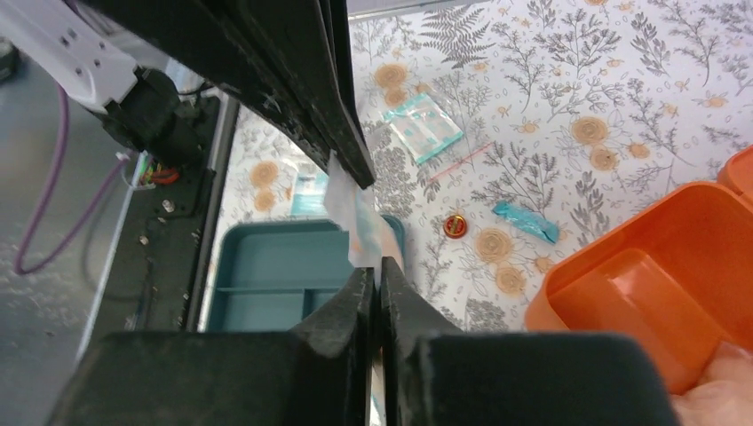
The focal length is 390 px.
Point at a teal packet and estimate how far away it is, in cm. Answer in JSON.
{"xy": [527, 221], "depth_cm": 40.6}
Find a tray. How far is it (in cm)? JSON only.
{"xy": [283, 270], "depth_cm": 44.6}
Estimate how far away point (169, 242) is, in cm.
48.9
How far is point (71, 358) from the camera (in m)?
0.450
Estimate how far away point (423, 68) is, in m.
0.530
